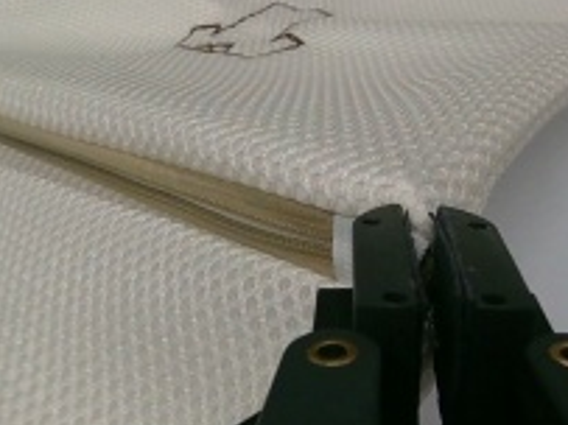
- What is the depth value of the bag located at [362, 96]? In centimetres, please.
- 18.8 centimetres
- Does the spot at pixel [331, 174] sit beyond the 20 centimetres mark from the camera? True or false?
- false
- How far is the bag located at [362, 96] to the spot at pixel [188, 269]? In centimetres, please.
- 7.9 centimetres
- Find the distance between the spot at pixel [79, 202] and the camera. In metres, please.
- 0.187 metres
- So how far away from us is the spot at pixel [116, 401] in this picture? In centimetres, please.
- 13.2 centimetres
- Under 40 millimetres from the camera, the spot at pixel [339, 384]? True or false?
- false
